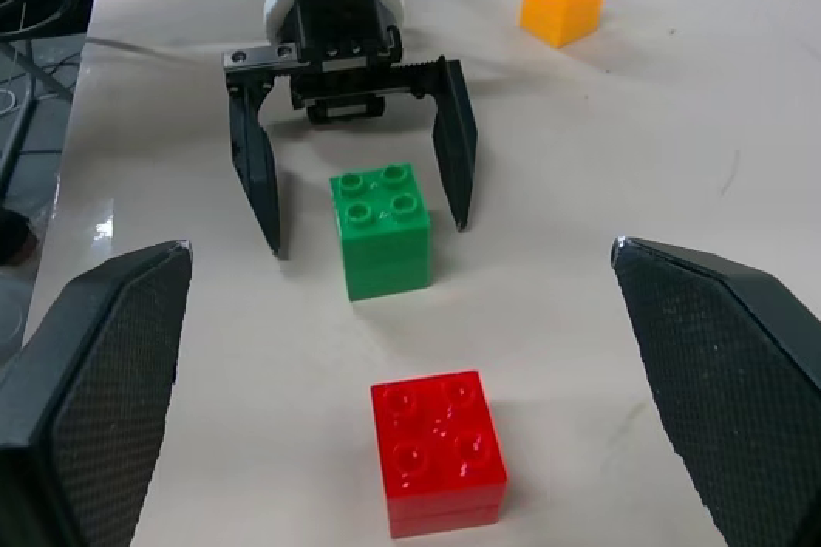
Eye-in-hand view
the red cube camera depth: 16 cm
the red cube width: 3 cm
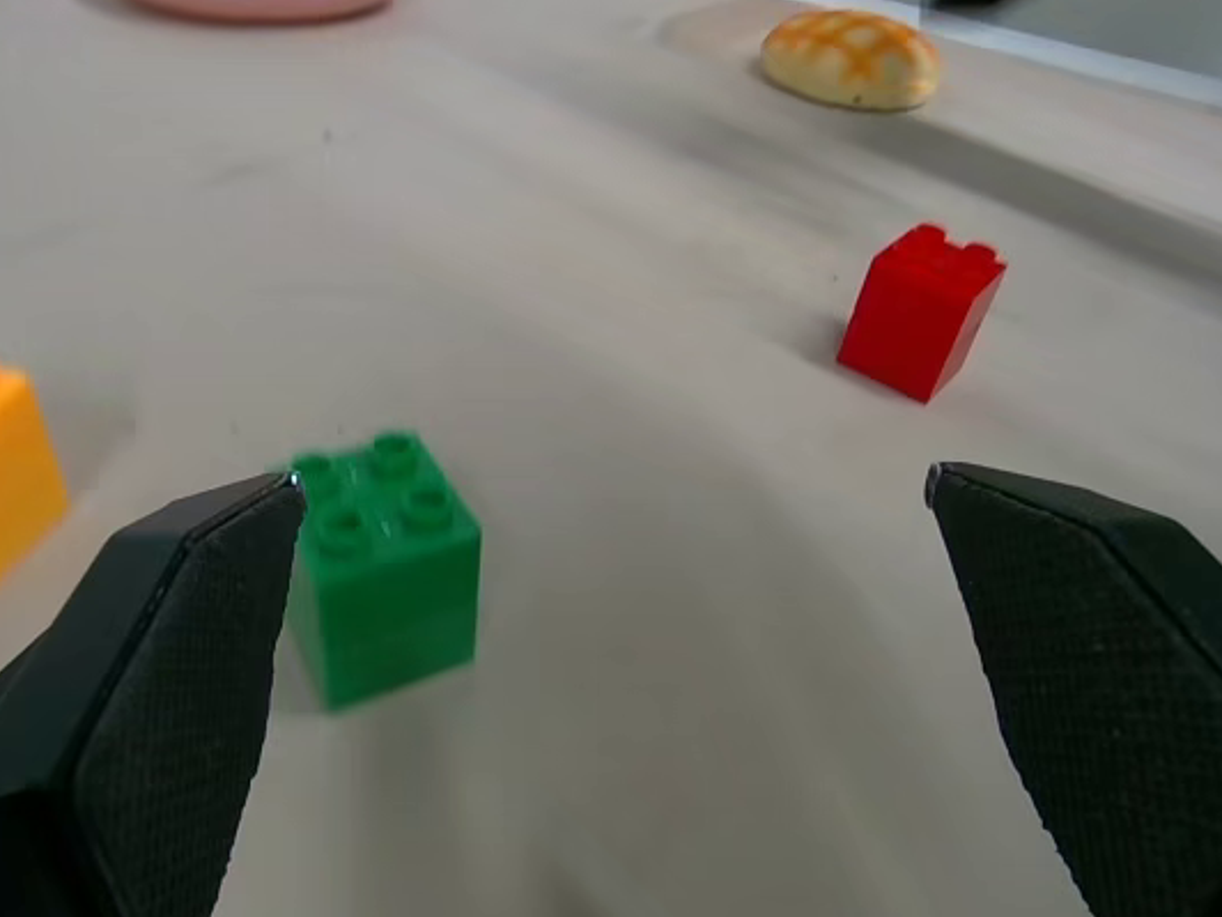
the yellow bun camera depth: 46 cm
